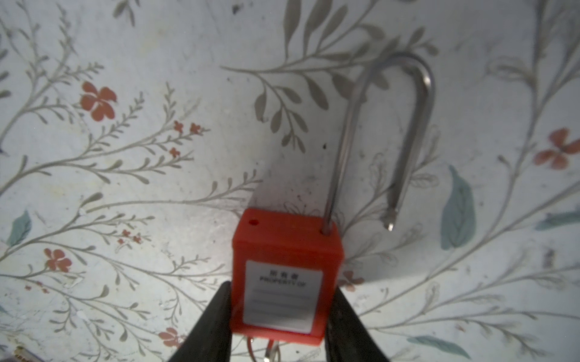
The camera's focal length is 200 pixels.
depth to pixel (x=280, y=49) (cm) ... 6.7
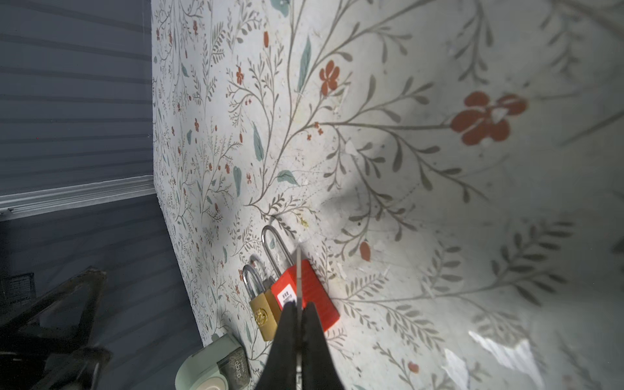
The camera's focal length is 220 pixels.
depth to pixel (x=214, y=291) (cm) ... 39.7
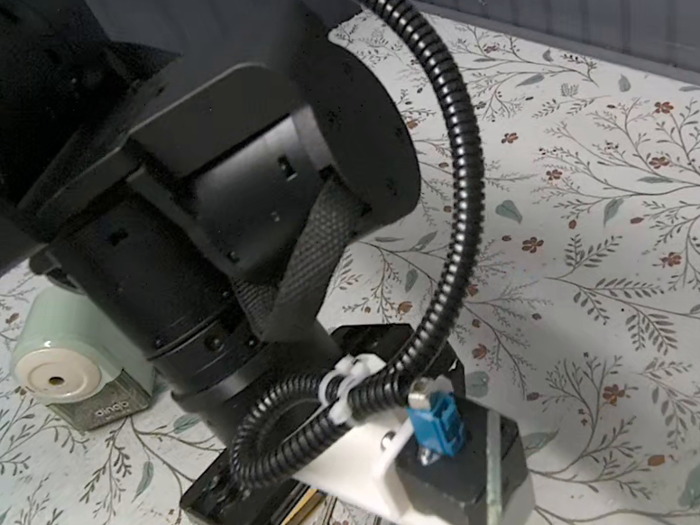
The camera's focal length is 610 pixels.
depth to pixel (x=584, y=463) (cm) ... 33.5
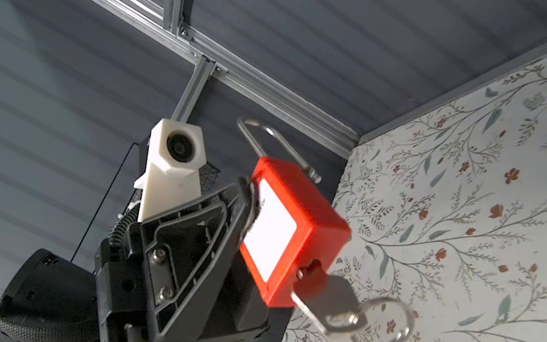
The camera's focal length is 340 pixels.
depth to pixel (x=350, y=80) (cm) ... 69.0
